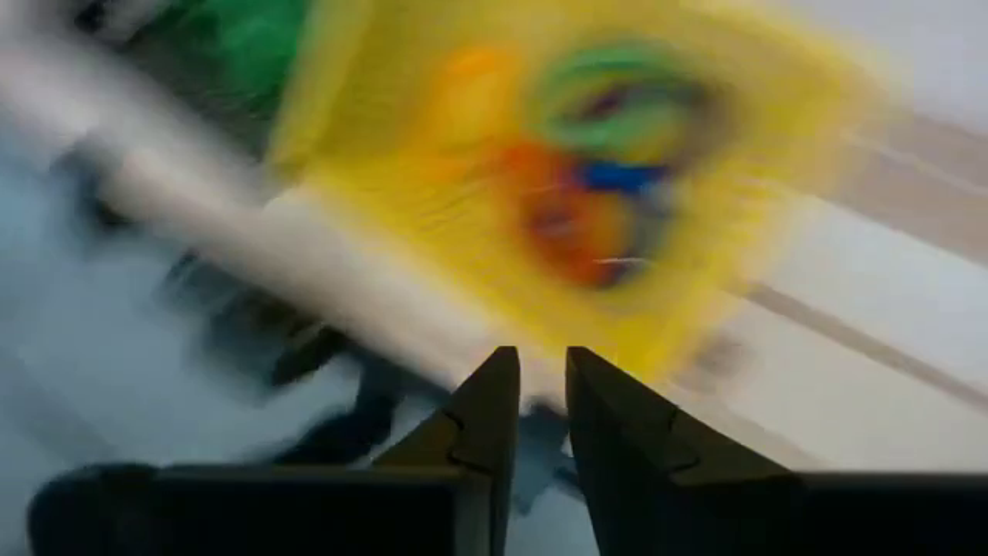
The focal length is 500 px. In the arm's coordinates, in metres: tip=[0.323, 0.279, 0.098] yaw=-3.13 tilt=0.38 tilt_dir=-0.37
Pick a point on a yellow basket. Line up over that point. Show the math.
Yellow basket: at (406, 115)
Spot straight below the gripper: (611, 269)
Gap right in the picture ≈ -0.092 m
Gap up in the picture ≈ 0.064 m
Picture right, in the arm's axes = (cos(yaw), sin(yaw)) = (cos(-3.13), sin(-3.13)) = (-1.000, -0.012)
Picture up, in the arm's axes = (-sin(yaw), cos(yaw)) = (0.012, -1.000)
Move = gap right * picture right + gap up * picture up = -0.092 * (-1.000, -0.012) + 0.064 * (0.012, -1.000) = (0.093, -0.063) m
New position = tip + move = (0.323, 0.279) + (0.093, -0.063) = (0.416, 0.216) m
Distance to move = sqrt(0.093^2 + (-0.063)^2) = 0.112 m
Lined up already (within 0.02 m)? 0.112 >= 0.02, so no
